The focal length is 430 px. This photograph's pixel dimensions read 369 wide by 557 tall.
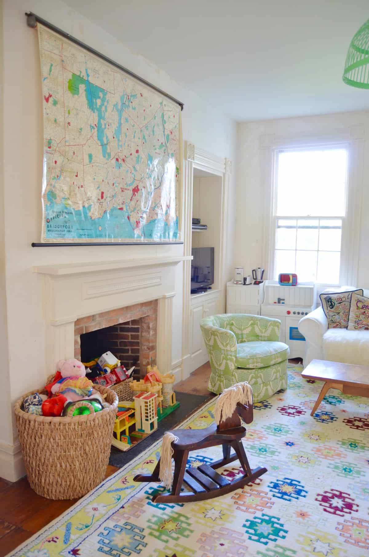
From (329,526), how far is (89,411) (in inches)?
52.3

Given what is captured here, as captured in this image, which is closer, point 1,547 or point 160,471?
point 1,547

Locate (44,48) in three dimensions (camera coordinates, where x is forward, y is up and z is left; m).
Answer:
(2.35, 1.26, 0.76)

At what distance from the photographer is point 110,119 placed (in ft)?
9.57

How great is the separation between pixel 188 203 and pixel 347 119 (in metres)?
2.20

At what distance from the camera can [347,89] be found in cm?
405

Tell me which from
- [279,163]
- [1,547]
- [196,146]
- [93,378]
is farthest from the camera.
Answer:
[279,163]

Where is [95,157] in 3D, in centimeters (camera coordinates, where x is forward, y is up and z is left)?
(279, 78, 58)

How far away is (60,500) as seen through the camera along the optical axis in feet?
7.42

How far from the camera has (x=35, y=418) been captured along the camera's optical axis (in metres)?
2.16

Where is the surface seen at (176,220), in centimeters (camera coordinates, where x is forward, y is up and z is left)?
(392, 53, 7)

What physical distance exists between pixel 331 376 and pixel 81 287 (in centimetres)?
195

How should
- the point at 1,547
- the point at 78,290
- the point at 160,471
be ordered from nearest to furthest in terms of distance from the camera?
the point at 1,547 → the point at 160,471 → the point at 78,290

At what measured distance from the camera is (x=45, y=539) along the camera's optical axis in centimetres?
195

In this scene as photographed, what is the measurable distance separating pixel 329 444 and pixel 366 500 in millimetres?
613

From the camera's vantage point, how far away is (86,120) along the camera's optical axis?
268cm

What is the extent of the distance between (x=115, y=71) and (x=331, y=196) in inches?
120

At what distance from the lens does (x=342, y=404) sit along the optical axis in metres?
3.63

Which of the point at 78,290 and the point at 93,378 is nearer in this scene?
the point at 78,290

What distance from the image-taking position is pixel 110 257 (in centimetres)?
306

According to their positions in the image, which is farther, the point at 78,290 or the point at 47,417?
the point at 78,290

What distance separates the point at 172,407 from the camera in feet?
11.3

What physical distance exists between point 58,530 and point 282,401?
2166 millimetres
